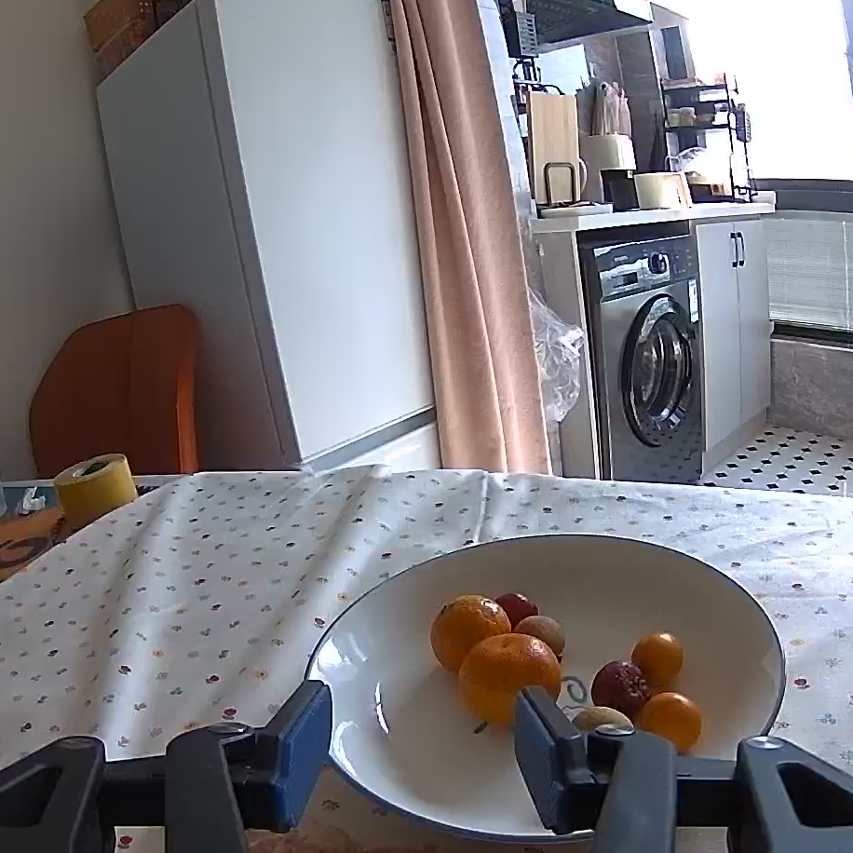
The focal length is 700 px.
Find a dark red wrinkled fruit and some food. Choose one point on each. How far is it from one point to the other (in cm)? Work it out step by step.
Dark red wrinkled fruit: at (619, 687), depth ≈ 27.9 cm
Food: at (500, 666), depth ≈ 28.7 cm
Offset across the image ≈ 5.1 cm
Depth offset = 28.7 - 27.9 = 0.8 cm
Distance = √(offset across the image² + depth offset²) = √(5.1² + 0.8²) = 5.2 cm
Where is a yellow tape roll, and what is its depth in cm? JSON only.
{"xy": [97, 485], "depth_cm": 62.2}
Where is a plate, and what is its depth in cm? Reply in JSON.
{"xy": [407, 741], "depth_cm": 30.0}
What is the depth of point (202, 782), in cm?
7.9
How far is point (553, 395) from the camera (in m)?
1.545
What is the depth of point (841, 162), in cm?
202.0
